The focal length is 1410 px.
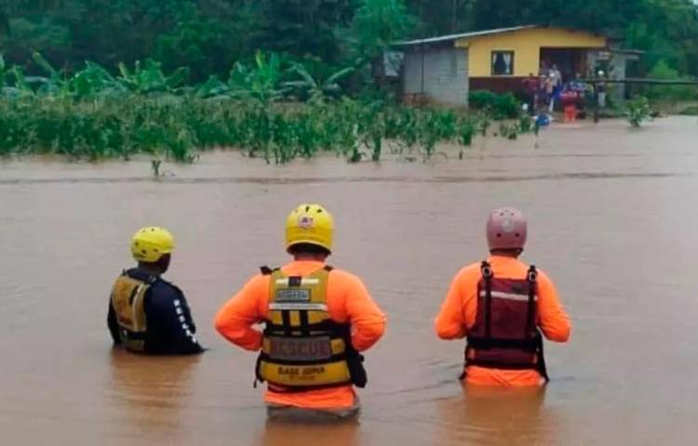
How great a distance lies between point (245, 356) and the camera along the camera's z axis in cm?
832

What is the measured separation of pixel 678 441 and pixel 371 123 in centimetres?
2280

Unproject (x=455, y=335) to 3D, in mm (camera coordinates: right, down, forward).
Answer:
(509, 540, 6754)

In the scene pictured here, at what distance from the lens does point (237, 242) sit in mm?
13516

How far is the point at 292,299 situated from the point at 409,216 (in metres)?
9.69

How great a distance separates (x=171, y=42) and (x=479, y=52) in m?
10.8

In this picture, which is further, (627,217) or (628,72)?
(628,72)

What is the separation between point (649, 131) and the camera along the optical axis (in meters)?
36.5

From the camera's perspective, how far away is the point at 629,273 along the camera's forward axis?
1175 cm

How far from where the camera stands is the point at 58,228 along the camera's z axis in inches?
579

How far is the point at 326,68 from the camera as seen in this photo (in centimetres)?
4838

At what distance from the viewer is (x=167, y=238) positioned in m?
8.00

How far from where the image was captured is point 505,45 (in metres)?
48.3

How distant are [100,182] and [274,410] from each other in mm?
14099

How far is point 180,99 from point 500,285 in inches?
1131

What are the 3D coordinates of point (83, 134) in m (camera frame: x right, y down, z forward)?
(-4.65, -1.56, 24.77)

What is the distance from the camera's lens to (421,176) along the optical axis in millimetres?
21438

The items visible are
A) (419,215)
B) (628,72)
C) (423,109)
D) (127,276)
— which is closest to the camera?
(127,276)

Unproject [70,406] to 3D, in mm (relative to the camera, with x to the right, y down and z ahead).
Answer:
(-1405, 927, 7133)

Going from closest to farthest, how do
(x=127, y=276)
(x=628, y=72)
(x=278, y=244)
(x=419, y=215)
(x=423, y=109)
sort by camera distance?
1. (x=127, y=276)
2. (x=278, y=244)
3. (x=419, y=215)
4. (x=423, y=109)
5. (x=628, y=72)

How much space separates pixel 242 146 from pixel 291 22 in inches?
1015

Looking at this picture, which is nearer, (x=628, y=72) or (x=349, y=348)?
(x=349, y=348)

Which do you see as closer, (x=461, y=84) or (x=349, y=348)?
(x=349, y=348)
